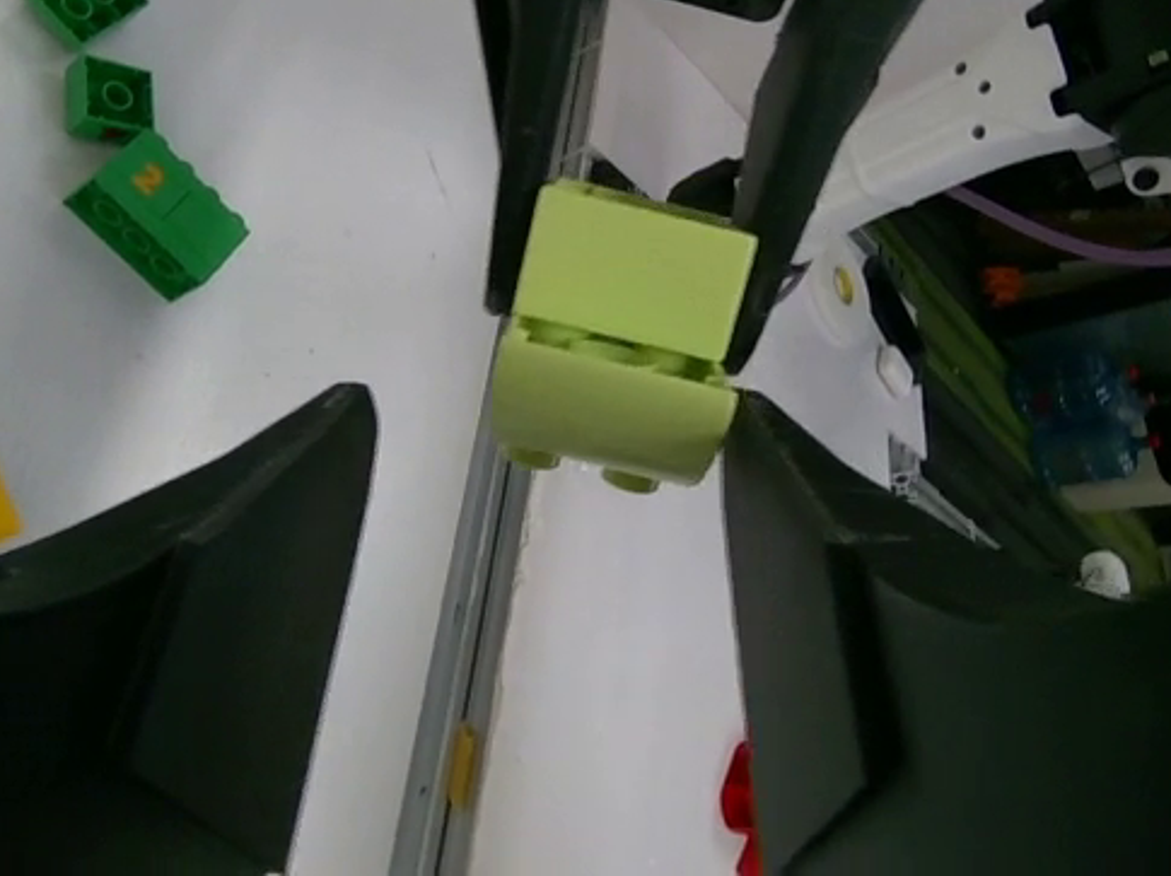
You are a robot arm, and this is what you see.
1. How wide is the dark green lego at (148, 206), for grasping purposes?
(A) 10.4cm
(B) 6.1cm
B
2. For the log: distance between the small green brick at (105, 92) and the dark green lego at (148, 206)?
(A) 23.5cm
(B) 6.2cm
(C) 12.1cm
B
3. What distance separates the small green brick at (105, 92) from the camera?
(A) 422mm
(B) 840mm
A
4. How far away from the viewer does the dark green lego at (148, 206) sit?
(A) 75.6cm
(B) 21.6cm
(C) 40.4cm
C
